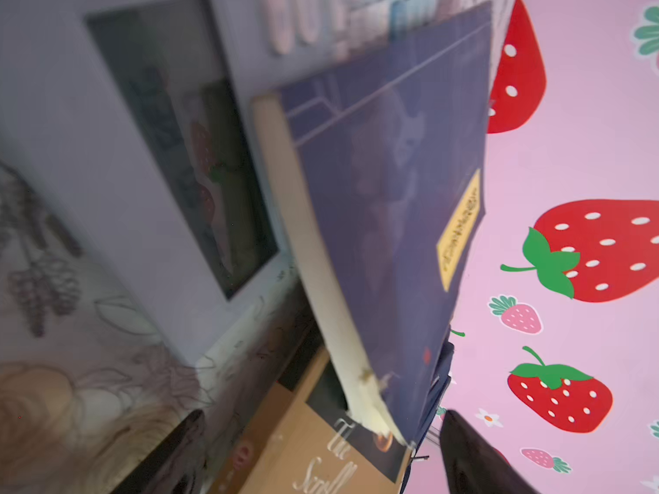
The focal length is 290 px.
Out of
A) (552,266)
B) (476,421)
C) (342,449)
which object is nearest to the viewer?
(342,449)

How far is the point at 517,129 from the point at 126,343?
482 mm

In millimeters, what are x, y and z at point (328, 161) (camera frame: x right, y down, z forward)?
(0, -19, 71)

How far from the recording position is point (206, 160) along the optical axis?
0.065 m

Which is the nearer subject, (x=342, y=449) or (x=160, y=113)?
(x=160, y=113)

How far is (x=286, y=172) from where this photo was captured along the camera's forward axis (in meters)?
0.067

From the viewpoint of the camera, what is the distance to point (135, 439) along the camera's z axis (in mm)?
84

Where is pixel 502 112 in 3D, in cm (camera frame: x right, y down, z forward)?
(23.3, -16.9, 40.2)

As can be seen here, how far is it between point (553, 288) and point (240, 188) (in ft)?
1.891

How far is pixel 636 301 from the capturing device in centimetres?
43.1

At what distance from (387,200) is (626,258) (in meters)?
0.506

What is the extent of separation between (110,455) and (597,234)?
1.823 ft

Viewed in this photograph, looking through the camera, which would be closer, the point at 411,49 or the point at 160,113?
the point at 160,113

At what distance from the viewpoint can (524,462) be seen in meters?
0.741

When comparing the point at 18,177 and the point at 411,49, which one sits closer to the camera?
the point at 18,177

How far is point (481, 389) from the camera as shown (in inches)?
27.65

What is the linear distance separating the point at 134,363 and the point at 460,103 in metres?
0.165

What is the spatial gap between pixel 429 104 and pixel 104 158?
0.345 feet

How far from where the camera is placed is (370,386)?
0.106 metres

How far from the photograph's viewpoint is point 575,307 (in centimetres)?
48.4

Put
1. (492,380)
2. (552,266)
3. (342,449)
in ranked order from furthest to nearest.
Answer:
1. (492,380)
2. (552,266)
3. (342,449)

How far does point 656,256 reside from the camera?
0.391 meters

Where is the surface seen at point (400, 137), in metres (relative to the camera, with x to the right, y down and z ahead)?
(0.023, -0.033, 0.096)
